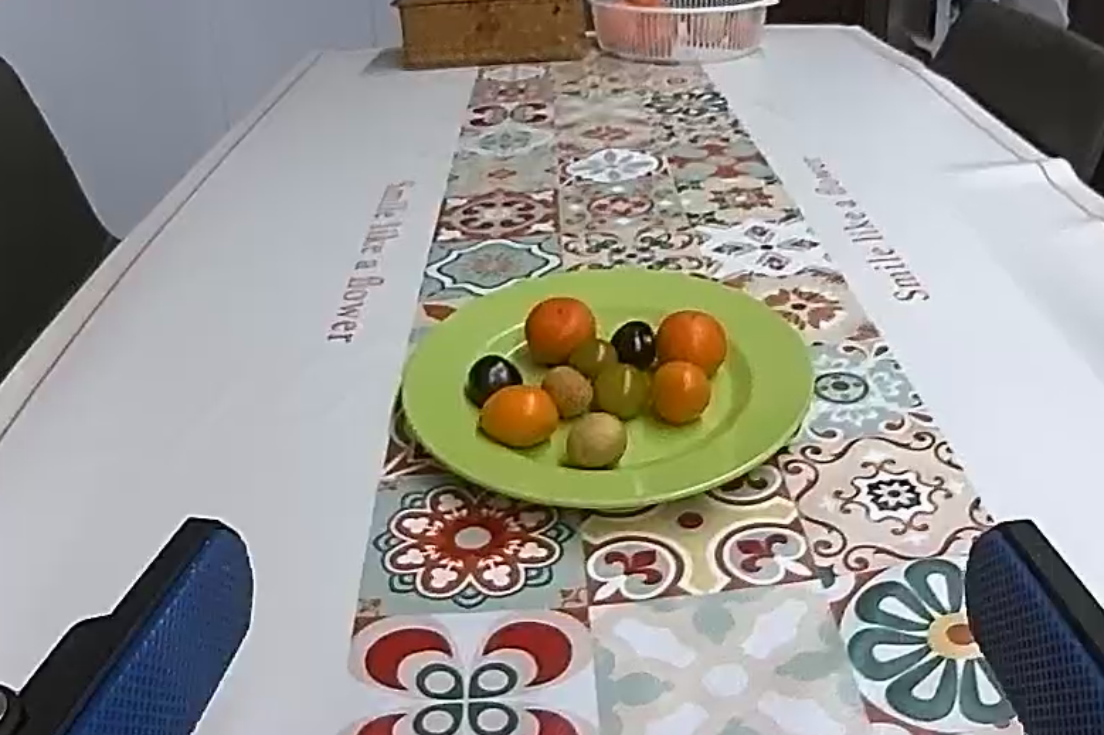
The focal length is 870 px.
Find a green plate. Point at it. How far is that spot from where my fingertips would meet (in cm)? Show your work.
Where the fingertips would meet: at (606, 505), depth: about 13.1 cm
Green plate: at (747, 436), depth: about 41.6 cm
Ahead = object depth - fingertip depth = 41.6 - 13.1 = 28.5 cm
Right of the fingertips: about 6.8 cm
Down from the fingertips: about 4.2 cm
Distance = sqrt(ahead^2 + right^2 + down^2) = sqrt(28.5^2 + 6.8^2 + 4.2^2) = 29.6 cm
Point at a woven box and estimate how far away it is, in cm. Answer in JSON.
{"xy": [492, 21], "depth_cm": 114.0}
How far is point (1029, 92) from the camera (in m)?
0.869
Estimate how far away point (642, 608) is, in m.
0.343
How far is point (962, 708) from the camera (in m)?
0.283
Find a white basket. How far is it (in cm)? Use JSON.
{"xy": [683, 19], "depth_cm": 109.8}
